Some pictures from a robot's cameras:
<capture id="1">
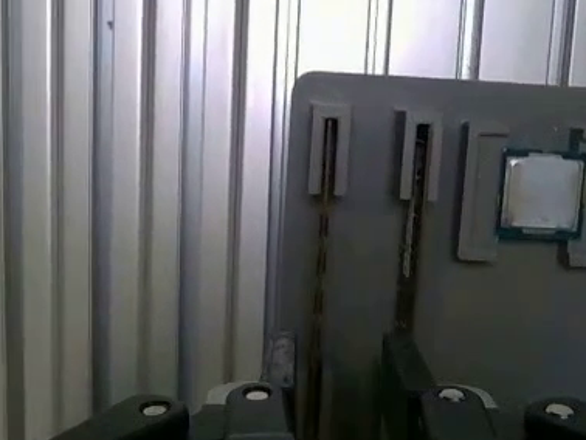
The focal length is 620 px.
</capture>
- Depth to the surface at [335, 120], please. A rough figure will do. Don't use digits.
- Twenty-four centimetres
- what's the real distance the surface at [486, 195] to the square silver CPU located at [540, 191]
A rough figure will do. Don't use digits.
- Two centimetres
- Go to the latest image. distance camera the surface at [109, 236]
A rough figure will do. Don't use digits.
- Twenty-seven centimetres
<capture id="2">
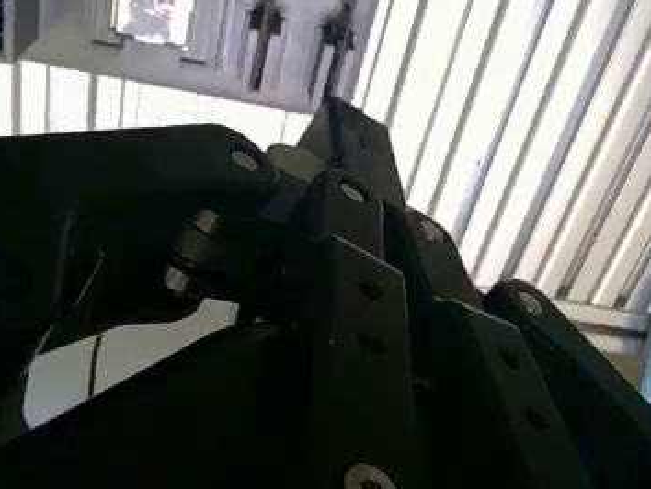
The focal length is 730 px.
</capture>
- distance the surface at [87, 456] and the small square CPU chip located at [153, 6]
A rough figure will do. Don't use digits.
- Thirty centimetres
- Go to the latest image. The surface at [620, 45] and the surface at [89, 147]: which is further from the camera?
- The surface at [620, 45]
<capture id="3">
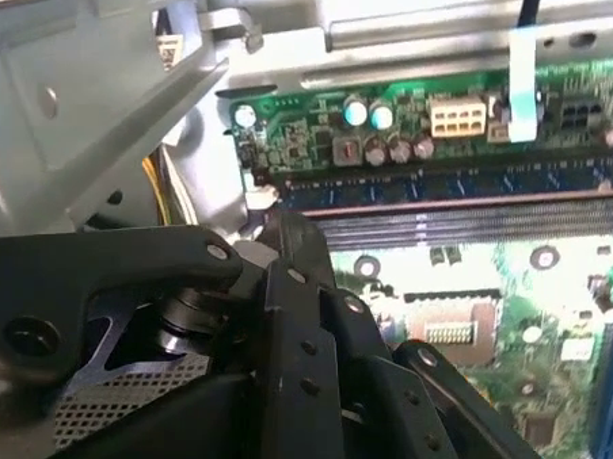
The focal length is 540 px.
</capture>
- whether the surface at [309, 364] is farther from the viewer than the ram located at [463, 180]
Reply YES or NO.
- NO
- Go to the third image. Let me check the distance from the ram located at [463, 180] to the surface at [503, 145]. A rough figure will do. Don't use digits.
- Three centimetres
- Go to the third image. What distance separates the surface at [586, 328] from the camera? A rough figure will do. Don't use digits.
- Twenty-five centimetres
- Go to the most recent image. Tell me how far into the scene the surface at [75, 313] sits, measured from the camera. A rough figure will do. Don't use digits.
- Seven centimetres
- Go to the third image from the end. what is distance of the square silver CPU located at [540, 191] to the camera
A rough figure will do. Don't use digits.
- Twenty-five centimetres
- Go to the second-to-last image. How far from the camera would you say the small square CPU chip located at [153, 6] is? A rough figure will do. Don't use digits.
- Thirty-three centimetres
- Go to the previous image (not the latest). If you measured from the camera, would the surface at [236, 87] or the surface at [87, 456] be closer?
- The surface at [87, 456]
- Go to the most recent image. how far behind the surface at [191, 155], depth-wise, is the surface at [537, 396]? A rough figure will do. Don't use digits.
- Four centimetres
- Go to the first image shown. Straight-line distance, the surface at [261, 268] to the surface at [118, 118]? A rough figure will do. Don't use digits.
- Nine centimetres
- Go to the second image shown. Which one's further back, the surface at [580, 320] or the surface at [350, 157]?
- The surface at [580, 320]
